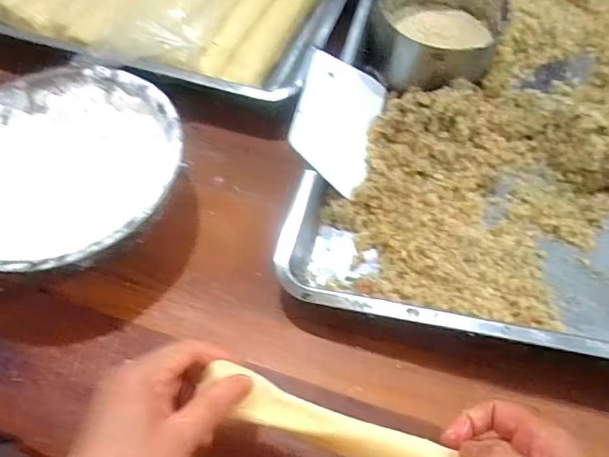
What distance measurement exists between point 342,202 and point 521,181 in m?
0.19

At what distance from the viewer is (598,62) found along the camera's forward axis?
1.999 ft

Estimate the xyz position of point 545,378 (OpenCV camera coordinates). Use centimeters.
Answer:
(19.4, 12.1, 41.8)

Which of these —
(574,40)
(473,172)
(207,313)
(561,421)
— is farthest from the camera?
(574,40)

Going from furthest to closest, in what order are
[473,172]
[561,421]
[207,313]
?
[473,172] → [207,313] → [561,421]

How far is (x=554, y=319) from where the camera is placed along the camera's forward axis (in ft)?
1.43

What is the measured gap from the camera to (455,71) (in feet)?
1.75

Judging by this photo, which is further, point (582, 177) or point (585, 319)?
point (582, 177)

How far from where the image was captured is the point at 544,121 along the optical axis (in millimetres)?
527

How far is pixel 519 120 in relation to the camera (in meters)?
0.54

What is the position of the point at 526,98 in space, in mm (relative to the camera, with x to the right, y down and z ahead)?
(240, -140, 560)

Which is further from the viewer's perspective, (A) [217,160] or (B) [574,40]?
(B) [574,40]

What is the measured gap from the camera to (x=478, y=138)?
1.777 feet

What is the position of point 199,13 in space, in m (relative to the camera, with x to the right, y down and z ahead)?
(-0.123, -0.252, 0.609)

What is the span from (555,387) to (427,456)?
150 mm

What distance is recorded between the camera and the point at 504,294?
440 mm

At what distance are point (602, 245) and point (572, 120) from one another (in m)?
0.13

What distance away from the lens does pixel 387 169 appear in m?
0.52

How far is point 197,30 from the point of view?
1.948ft

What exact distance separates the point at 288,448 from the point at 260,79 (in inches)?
15.32

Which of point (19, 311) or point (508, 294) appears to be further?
point (19, 311)

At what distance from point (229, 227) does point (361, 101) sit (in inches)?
7.49

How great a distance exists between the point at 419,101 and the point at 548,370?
0.945 feet
